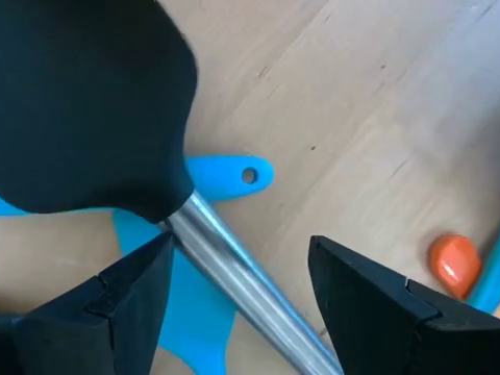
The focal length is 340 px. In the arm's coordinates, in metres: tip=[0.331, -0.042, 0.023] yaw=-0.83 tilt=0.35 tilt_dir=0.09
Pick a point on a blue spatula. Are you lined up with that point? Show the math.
Blue spatula: pixel (216, 171)
Spot straight below the gripper: (228, 240)
Offset right in the image ≈ -0.001 m
Offset up in the image ≈ 0.025 m
Image right, in the arm's axes = (cos(yaw), sin(yaw)) = (cos(-0.83), sin(-0.83)) = (0.675, -0.738)
Image up, in the arm's axes = (-sin(yaw), cos(yaw)) = (0.738, 0.675)
Move = offset right * image right + offset up * image up = -0.001 * (0.675, -0.738) + 0.025 * (0.738, 0.675) = (0.018, 0.018) m
Target = tip + move = (0.331, -0.042) + (0.018, 0.018) = (0.349, -0.024) m
Length of the move = sqrt(0.018^2 + 0.018^2) = 0.025 m
Lined up (within 0.02 m)? 0.025 >= 0.02, so no
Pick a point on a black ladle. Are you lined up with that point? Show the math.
Black ladle: pixel (39, 99)
Spot straight below the gripper: (228, 240)
Offset right in the image ≈ -0.060 m
Offset up in the image ≈ 0.048 m
Image right, in the arm's axes = (cos(yaw), sin(yaw)) = (cos(-0.83), sin(-0.83)) = (0.675, -0.738)
Image up, in the arm's axes = (-sin(yaw), cos(yaw)) = (0.738, 0.675)
Move = offset right * image right + offset up * image up = -0.060 * (0.675, -0.738) + 0.048 * (0.738, 0.675) = (-0.005, 0.077) m
Target = tip + move = (0.331, -0.042) + (-0.005, 0.077) = (0.326, 0.035) m
Length of the move = sqrt((-0.005)^2 + 0.077^2) = 0.077 m
Lined up (within 0.02 m)? 0.077 >= 0.02, so no
